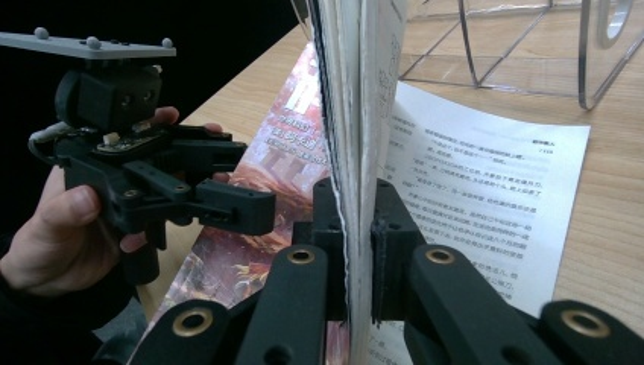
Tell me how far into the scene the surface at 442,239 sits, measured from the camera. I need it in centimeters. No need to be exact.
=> 19cm
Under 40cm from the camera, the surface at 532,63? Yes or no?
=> yes
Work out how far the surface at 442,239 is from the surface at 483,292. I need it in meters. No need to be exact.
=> 0.14m
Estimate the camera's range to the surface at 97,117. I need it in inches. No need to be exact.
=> 8in
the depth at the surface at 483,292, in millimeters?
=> 62mm
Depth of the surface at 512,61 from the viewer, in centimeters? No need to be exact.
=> 27cm
